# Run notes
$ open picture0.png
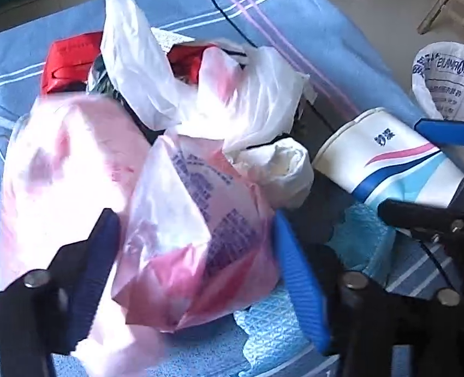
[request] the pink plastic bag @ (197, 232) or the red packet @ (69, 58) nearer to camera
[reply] The pink plastic bag
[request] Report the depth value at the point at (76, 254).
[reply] 8.6 centimetres
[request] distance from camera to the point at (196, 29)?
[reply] 31.3 centimetres
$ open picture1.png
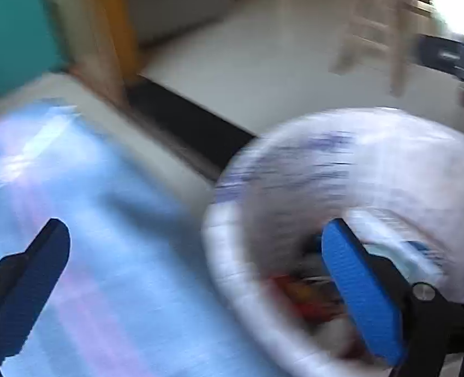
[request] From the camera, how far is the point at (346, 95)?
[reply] 123.1 centimetres
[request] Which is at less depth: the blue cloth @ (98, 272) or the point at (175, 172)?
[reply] The blue cloth @ (98, 272)
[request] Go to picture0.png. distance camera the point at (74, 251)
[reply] 8.7 centimetres
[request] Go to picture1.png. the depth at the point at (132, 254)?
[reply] 21.5 centimetres
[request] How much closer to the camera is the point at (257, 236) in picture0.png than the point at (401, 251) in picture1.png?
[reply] 20.5 centimetres
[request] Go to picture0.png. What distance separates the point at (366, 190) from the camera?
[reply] 18.5 centimetres
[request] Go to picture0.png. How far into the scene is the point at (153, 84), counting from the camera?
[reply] 14.8 centimetres
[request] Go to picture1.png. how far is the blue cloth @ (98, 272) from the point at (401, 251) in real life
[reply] 28.8 centimetres
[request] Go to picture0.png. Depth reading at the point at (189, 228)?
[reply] 10.1 centimetres
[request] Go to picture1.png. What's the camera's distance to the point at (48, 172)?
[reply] 26.8 centimetres
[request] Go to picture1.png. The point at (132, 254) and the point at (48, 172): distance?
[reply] 12.4 centimetres
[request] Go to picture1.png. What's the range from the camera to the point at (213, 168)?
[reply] 99.3 centimetres
